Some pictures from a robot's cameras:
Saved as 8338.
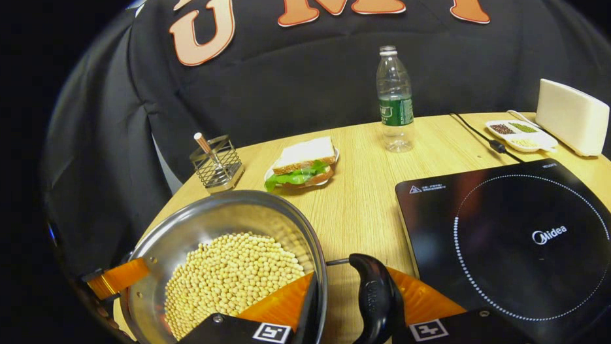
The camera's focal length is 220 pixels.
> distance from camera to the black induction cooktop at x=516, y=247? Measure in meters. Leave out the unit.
0.098
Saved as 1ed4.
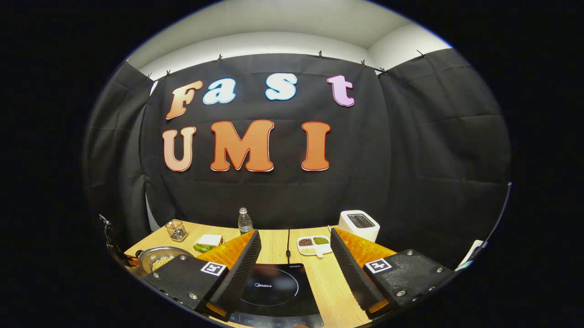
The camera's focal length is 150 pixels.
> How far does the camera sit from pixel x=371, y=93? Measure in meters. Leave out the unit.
0.820
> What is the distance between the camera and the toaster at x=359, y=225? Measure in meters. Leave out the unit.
0.476
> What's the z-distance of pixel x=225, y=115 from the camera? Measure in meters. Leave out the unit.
0.727
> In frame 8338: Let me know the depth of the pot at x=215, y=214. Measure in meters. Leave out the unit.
0.259
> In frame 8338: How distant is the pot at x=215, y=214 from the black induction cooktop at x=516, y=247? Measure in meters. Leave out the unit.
0.345
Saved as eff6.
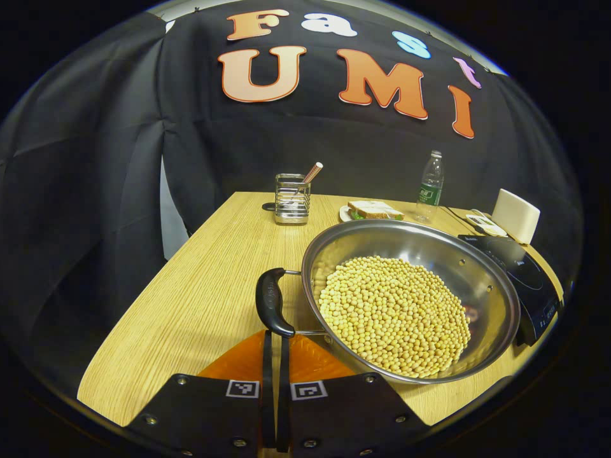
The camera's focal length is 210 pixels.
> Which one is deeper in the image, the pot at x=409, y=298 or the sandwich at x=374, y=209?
sandwich
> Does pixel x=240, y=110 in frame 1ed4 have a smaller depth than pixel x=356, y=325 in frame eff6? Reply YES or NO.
NO.
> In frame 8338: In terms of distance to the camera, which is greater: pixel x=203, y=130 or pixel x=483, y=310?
pixel x=203, y=130
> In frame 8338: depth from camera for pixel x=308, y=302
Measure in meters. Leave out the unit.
0.096
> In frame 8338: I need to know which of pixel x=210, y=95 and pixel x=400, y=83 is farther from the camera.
pixel x=210, y=95
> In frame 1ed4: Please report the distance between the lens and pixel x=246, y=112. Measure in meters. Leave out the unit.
0.741
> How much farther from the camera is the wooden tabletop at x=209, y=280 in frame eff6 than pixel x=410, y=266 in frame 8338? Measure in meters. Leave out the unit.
0.070
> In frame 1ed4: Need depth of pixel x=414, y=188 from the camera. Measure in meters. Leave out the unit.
0.690
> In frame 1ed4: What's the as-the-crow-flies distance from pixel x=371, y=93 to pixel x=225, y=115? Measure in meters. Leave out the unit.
1.011
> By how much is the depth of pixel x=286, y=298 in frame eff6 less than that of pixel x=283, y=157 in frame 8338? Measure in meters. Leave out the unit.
0.180
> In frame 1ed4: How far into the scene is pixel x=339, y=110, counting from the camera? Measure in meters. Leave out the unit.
0.810
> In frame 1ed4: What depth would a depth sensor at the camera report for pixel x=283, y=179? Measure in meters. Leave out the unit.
0.812
